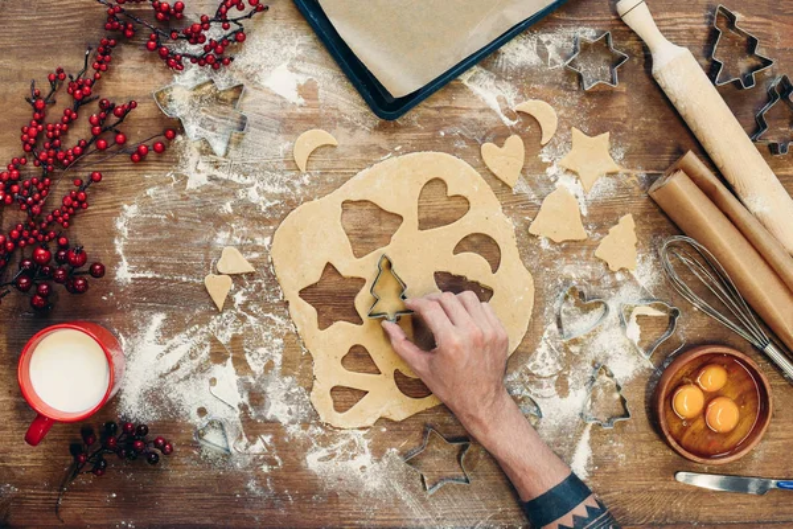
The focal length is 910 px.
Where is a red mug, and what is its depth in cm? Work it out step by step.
Position in the image: (68, 373)
Edges: (25, 441), (105, 328)
Span in the image = sqrt((105 - 25)^2 + (441 - 328)^2) = 138 px
True span: about 12.9 cm
Distance = focal length * true span / span in the image = 910 * 12.9 / 138 = 85.1 cm
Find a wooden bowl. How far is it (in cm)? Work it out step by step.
Position in the image: (735, 389)
Edges: (690, 459), (740, 352)
Span in the image = sqrt((740 - 690)^2 + (459 - 352)^2) = 118 px
True span: about 11.9 cm
Distance = focal length * true span / span in the image = 910 * 11.9 / 118 = 91.8 cm
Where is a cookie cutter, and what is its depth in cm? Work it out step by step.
Position in the image: (204, 117)
Edges: (155, 90), (243, 132)
Span in the image = sqrt((243 - 155)^2 + (132 - 90)^2) = 98 px
True span: about 9.8 cm
Distance = focal length * true span / span in the image = 910 * 9.8 / 98 = 91.0 cm
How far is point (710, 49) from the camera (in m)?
0.93
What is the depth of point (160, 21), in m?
0.91
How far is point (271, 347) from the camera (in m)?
0.92
